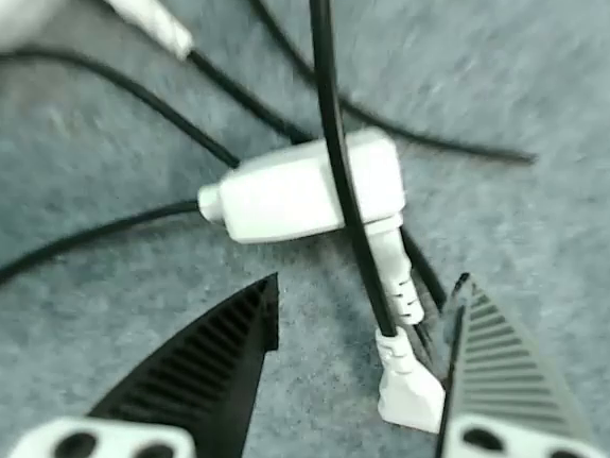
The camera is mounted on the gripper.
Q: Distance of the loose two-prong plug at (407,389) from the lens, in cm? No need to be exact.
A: It's 15cm away.
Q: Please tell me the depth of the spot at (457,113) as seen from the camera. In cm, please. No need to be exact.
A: Estimated at 15cm.
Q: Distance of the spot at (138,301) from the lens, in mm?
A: Around 162mm.
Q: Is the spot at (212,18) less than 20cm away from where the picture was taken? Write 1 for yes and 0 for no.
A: 1
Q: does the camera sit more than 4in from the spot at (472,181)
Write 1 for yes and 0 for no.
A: 1
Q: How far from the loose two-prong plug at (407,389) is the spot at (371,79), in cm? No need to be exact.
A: approx 10cm
